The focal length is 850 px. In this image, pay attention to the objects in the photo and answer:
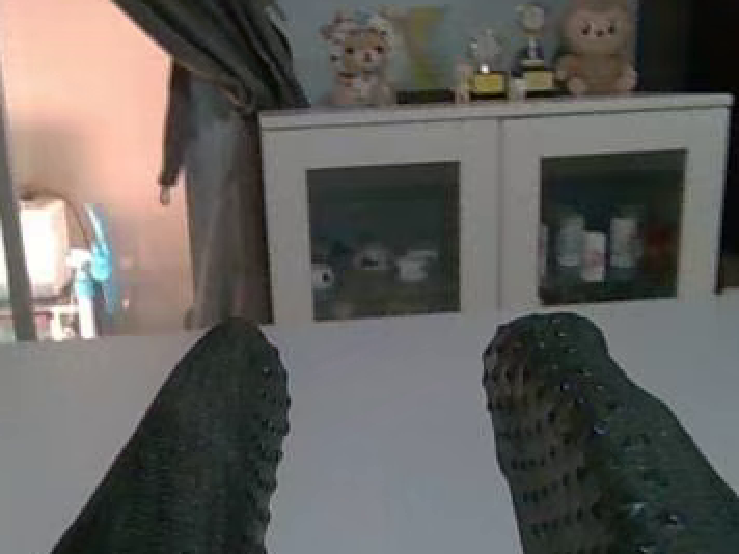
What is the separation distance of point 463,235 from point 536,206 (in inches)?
4.48

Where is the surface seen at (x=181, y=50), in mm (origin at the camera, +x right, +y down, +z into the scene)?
(-313, -374, 1392)

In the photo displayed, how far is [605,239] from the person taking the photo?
131.4 cm

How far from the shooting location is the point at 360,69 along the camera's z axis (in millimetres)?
1396

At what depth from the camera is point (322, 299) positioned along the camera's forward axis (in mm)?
1271

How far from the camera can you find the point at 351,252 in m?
1.256

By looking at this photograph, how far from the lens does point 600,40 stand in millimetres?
1448

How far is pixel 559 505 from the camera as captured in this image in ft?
0.254

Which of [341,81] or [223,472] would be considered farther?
[341,81]

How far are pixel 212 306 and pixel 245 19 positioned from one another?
0.482 metres

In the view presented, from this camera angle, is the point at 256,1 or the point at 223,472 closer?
the point at 223,472

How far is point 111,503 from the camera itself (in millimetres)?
65

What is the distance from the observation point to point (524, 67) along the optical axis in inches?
57.47

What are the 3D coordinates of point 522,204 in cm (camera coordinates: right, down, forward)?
(22.1, -10.5, 125.7)

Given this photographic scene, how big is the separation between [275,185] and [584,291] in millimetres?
507

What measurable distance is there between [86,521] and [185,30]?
4.650 feet

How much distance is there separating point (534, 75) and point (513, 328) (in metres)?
1.418

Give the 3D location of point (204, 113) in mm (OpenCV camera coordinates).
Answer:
(-292, -288, 1482)

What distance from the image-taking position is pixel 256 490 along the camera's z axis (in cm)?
7.4

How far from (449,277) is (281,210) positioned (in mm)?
274
